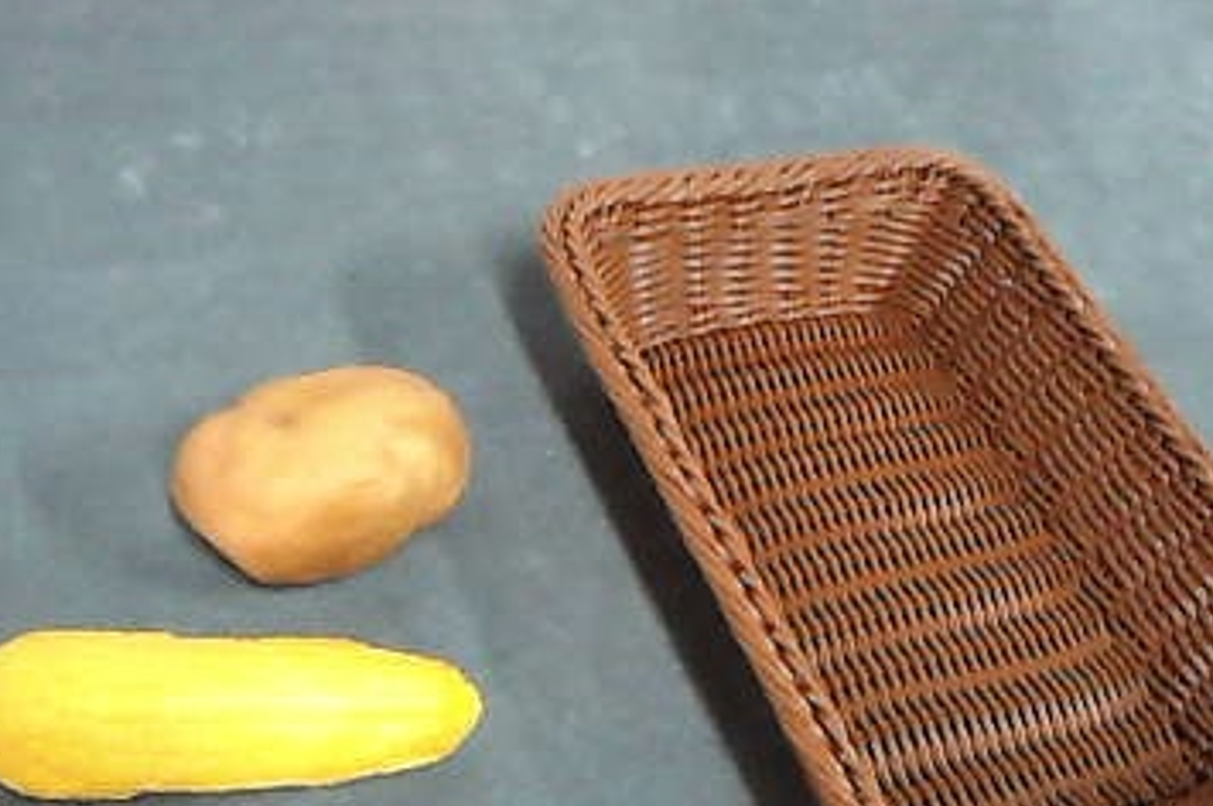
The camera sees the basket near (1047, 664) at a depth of 52.9 cm.
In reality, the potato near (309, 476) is 8.5 cm wide.
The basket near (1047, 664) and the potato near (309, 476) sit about 25.3 cm from each other.
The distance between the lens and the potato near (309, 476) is 44.7 cm.
